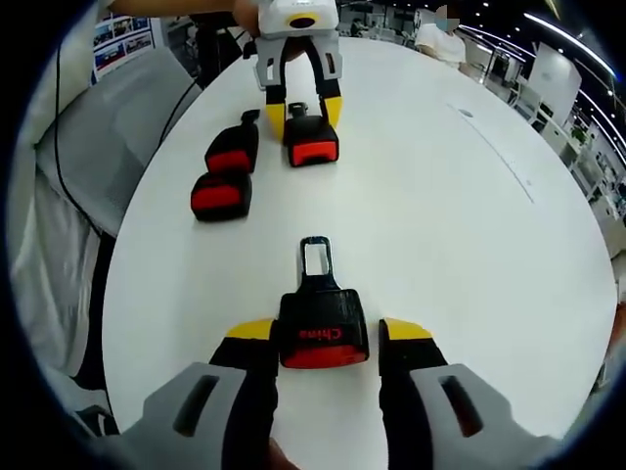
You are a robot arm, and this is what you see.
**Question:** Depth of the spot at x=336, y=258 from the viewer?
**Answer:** Looks like 0.154 m.

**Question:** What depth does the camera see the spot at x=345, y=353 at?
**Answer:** Its depth is about 0.097 m.

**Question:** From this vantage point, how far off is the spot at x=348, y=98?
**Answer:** About 0.309 m from the camera.

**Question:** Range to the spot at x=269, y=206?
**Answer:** About 0.180 m from the camera.

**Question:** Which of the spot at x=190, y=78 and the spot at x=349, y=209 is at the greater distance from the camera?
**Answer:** The spot at x=190, y=78 sits farther back.

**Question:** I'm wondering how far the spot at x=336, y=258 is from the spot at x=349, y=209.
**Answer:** Close to 0.049 m.

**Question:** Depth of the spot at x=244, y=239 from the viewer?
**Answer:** Close to 0.162 m.

